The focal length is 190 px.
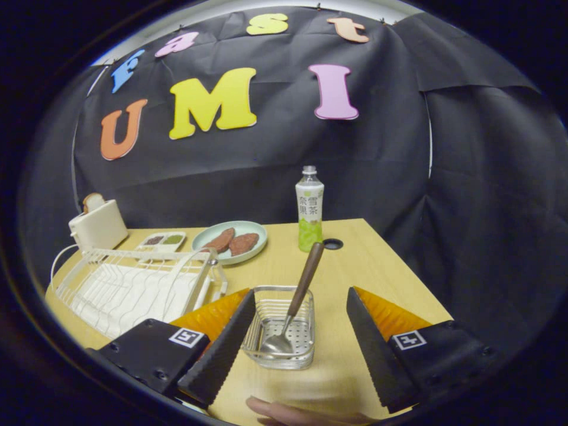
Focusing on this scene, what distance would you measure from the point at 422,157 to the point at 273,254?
2.420ft

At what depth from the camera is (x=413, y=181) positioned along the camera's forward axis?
65.7 cm

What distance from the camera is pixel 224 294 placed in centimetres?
31.1

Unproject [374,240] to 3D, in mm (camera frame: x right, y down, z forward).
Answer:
(234, 82, 450)

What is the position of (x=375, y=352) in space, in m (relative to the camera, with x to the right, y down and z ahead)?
(0.044, 0.082, 0.062)

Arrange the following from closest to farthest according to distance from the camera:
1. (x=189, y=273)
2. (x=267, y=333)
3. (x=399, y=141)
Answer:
(x=267, y=333)
(x=189, y=273)
(x=399, y=141)

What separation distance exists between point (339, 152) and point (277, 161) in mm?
229

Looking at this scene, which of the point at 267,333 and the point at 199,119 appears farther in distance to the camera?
the point at 199,119

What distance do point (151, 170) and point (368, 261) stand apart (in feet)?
2.816

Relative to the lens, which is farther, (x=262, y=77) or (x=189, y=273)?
(x=262, y=77)

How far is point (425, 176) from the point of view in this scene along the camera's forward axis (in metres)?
0.645

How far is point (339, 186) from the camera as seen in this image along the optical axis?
0.682 metres

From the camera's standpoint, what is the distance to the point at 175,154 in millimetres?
628

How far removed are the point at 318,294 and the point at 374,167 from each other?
0.584 meters

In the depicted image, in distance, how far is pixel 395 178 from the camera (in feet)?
2.163

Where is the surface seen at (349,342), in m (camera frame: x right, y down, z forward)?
(0.085, 0.206, 0.192)

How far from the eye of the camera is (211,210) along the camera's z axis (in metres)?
0.711

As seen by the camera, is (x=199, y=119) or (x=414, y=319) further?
(x=199, y=119)

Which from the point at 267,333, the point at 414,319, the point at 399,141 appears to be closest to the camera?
the point at 414,319

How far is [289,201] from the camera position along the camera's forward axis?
0.702 m

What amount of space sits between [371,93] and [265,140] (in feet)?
1.558

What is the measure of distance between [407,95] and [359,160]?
0.445 metres

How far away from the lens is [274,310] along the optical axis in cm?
25.0
